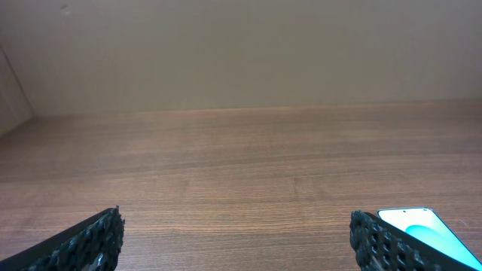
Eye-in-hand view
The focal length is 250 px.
The sideways correction needed to align the end effector with the phone at (417, 220) is 21.2cm right.
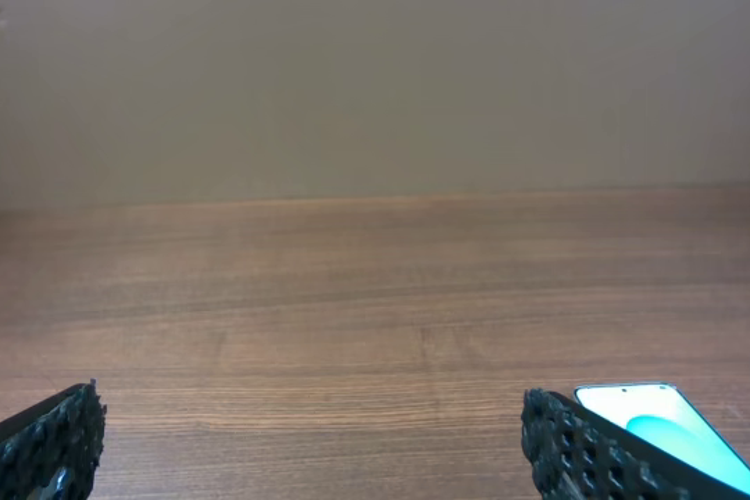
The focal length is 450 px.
The sideways correction needed to align the end effector with the phone at (646, 407) is 21.1cm right.
